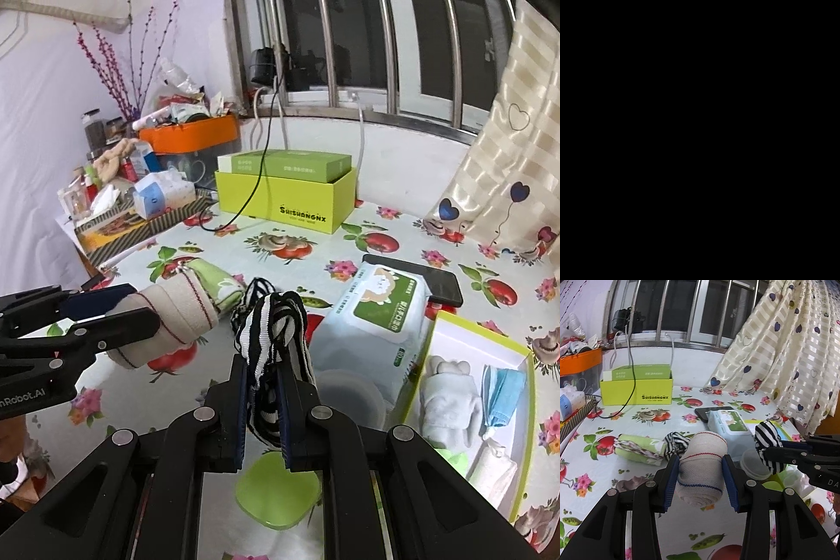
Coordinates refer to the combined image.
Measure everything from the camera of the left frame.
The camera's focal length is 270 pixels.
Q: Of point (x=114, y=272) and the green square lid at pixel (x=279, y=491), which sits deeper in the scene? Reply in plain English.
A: From the camera's viewpoint, the farther of point (x=114, y=272) and the green square lid at pixel (x=279, y=491) is point (x=114, y=272).
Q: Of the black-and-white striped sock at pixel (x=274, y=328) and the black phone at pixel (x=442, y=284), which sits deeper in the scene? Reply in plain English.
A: From the camera's viewpoint, the farther of the black-and-white striped sock at pixel (x=274, y=328) and the black phone at pixel (x=442, y=284) is the black phone.
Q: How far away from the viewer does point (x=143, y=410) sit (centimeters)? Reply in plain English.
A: The distance from the camera to point (x=143, y=410) is 22.1 centimeters.
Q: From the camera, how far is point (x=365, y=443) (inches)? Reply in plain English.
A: The distance from the camera to point (x=365, y=443) is 2.7 inches.
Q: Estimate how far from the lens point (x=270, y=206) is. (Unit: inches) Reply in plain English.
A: The distance from the camera to point (x=270, y=206) is 20.0 inches.
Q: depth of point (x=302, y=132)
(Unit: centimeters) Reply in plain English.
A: In camera coordinates, point (x=302, y=132) has a depth of 58.1 centimeters.
